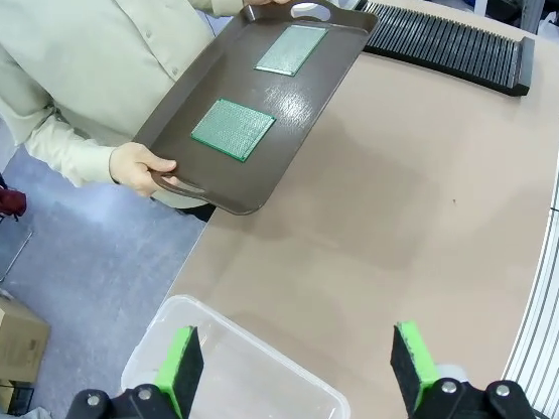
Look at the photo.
Q: Tell me the distance from the viewpoint to the spot at pixel <84, 33>. Measure in centimeters. Round it. Number only.
A: 46
Q: Find the distance between the spot at pixel <177, 26> and the camera. Measure in centimeters. Round it. Number only.
A: 59
Q: Find the real distance, not the image one, between the spot at pixel <53, 285> and the spot at pixel <4, 175>. Measure in centimeters. Round it. Number only.
A: 130
Q: Camera-wise, the spot at pixel <355, 303> or the spot at pixel <4, 175>, which is closer?
A: spot at pixel <355, 303>
Q: What's the distance to the spot at pixel <53, 285> from the camera position (centimeters)? Round it. Number only.
A: 178
Q: Say the depth of the spot at pixel <101, 70>. Measure in centimeters. Round it. Number only.
A: 52
Q: What's the z-distance of the spot at pixel <482, 292> from the camera (centimeters)? Round it. Number only.
A: 52
